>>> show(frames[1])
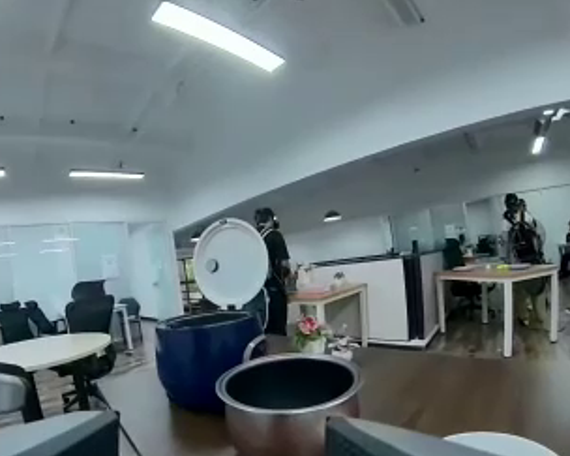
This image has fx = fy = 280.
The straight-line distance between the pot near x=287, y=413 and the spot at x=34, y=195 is 18.8 ft.
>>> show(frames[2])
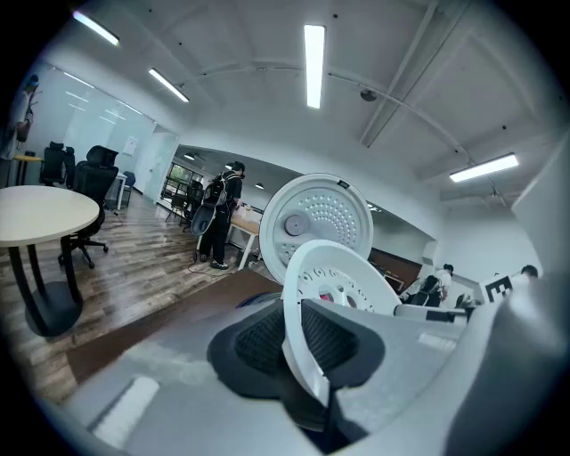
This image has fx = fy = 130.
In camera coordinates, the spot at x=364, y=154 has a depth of 8.3 ft.
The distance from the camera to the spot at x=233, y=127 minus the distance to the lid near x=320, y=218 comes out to 8.5 ft.
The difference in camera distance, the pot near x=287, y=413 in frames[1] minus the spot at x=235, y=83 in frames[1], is -11.8 ft.
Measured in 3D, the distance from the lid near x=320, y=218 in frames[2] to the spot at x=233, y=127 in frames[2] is 13.4 ft.
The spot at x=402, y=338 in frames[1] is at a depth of 9.3 ft.
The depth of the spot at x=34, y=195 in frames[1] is 12.7 ft.
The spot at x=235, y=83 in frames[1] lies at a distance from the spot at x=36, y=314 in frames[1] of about 15.4 ft.
